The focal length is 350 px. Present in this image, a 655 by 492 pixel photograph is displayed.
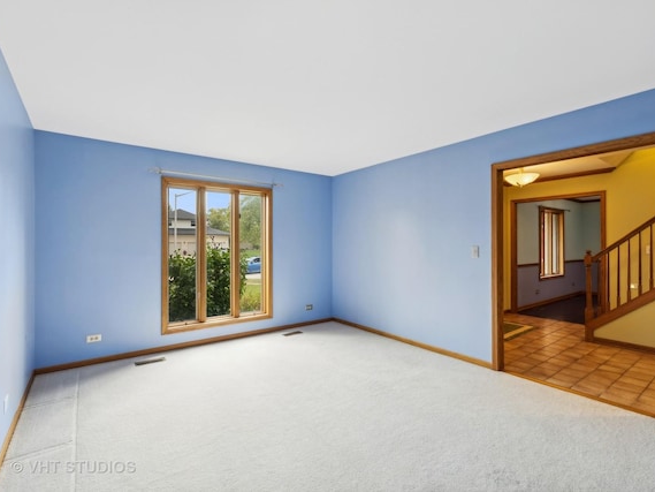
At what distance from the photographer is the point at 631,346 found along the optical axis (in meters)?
4.13

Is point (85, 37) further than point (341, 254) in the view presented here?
No

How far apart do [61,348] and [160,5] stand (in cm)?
352

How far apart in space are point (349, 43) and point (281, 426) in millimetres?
2555

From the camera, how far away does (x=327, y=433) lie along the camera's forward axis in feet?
7.82

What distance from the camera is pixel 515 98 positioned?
8.93 feet

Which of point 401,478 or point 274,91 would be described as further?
point 274,91

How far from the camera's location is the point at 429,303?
13.7ft

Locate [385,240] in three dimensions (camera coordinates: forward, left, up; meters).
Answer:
(4.81, -0.81, 0.08)

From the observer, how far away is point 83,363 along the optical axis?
12.3 ft

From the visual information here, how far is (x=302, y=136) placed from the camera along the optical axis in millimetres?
3713

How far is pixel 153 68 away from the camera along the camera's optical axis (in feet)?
7.68

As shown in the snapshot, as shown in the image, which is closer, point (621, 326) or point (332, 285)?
point (621, 326)

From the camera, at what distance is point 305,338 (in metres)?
4.76

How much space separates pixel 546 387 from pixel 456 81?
2.74 m

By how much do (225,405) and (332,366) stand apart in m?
1.20

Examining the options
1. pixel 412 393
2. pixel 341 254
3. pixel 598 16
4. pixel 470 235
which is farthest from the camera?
pixel 341 254

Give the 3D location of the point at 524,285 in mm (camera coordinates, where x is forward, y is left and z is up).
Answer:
(6661, -3864, -767)

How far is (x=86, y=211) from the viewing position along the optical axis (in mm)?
3798

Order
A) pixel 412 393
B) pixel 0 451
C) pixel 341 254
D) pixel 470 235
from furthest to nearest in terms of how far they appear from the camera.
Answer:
pixel 341 254, pixel 470 235, pixel 412 393, pixel 0 451

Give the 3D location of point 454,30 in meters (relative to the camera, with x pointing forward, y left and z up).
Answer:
(1.87, -0.70, 1.18)

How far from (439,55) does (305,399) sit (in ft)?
8.97

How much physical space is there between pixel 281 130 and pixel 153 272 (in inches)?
89.6
